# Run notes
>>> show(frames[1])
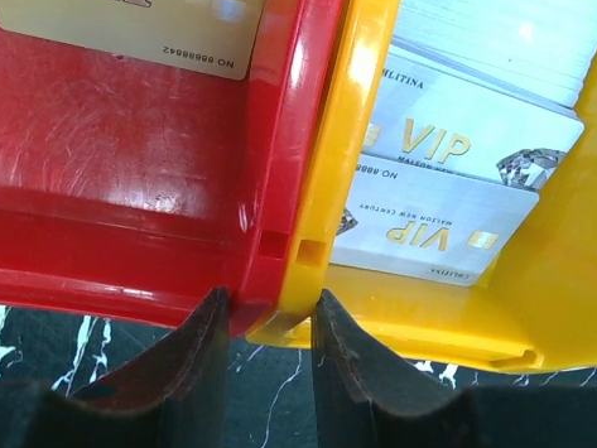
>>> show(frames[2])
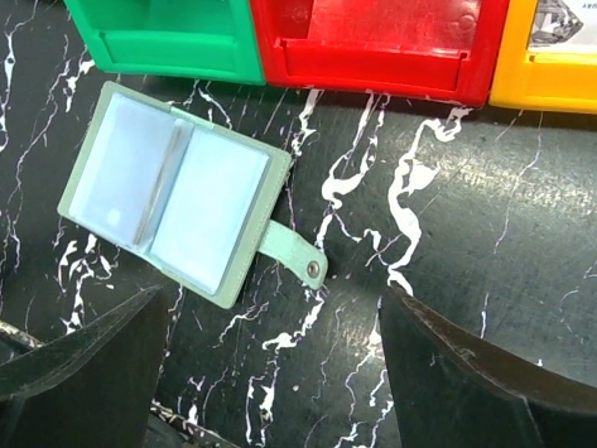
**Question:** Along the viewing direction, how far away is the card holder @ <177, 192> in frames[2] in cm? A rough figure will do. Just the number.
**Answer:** 32

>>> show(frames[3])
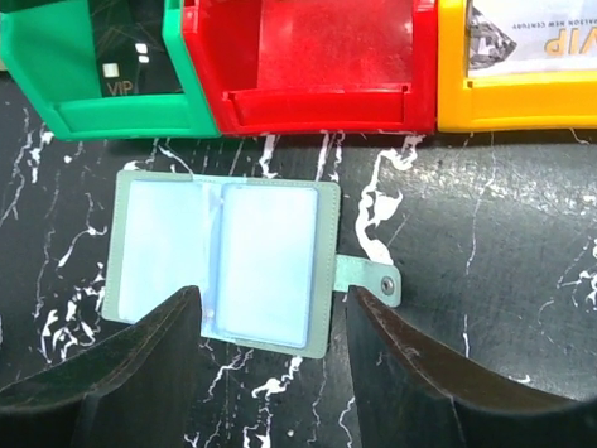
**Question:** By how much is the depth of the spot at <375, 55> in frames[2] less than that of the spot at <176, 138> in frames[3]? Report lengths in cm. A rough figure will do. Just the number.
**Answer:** 5

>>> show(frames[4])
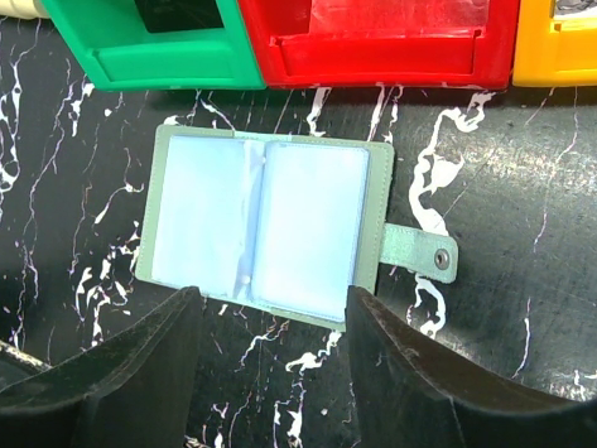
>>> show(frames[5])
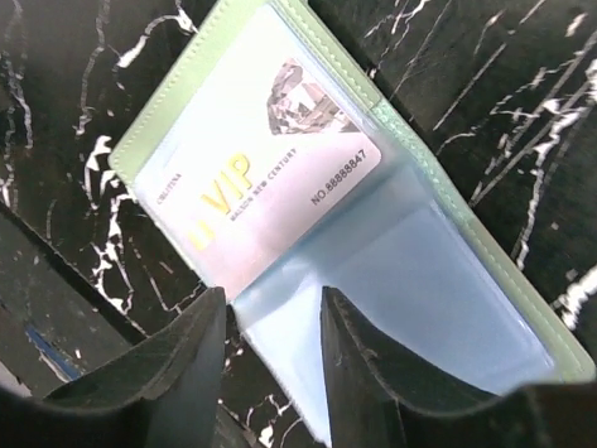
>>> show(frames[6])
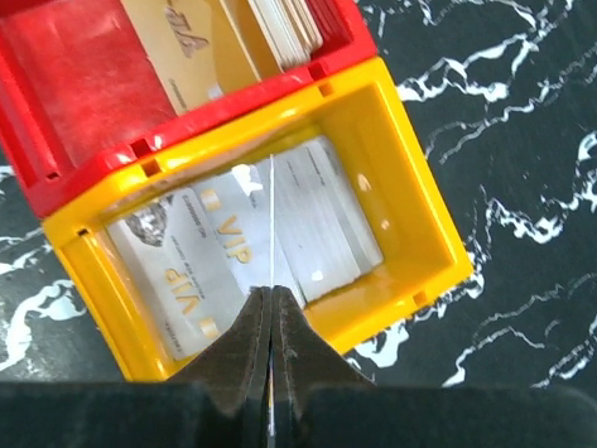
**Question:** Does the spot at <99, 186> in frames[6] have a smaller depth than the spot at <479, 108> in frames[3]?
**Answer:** Yes

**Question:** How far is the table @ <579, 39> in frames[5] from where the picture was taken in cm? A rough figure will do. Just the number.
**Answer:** 12

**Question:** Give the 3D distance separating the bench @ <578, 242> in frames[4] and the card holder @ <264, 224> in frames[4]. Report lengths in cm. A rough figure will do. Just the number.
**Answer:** 16

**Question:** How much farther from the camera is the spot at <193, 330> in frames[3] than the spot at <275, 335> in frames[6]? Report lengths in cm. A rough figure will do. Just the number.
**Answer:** 3

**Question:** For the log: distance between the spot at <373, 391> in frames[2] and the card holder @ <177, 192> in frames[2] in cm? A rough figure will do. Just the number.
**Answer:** 17

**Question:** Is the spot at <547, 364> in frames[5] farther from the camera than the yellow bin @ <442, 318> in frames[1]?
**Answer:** No

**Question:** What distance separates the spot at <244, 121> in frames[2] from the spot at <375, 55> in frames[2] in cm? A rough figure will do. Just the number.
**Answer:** 10

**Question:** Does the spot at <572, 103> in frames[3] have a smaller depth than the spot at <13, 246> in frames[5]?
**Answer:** Yes

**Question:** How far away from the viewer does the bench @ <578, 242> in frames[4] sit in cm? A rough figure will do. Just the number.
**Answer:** 24

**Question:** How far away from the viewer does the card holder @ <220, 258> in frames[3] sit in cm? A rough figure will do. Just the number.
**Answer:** 31

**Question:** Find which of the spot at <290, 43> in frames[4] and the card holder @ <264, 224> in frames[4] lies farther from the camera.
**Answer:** card holder @ <264, 224> in frames[4]

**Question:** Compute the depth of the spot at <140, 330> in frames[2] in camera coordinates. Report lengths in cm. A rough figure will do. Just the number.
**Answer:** 12

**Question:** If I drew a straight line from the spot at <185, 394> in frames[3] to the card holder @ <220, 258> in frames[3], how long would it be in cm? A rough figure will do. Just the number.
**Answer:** 19

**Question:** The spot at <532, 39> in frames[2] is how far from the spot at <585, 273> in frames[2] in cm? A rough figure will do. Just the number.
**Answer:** 12

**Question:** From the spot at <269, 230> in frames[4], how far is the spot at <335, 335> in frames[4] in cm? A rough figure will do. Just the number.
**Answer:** 7

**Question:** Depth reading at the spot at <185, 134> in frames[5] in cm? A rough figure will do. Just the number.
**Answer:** 18

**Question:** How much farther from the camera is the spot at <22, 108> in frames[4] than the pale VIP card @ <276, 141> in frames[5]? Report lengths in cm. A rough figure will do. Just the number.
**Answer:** 21

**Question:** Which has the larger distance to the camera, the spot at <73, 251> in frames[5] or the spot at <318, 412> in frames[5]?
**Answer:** spot at <73, 251> in frames[5]

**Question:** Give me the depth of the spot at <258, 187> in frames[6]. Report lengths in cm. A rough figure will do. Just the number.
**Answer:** 27

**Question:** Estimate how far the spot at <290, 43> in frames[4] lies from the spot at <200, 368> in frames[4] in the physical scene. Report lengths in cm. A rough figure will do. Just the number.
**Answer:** 20

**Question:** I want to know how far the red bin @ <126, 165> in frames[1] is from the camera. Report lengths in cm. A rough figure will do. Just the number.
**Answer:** 19

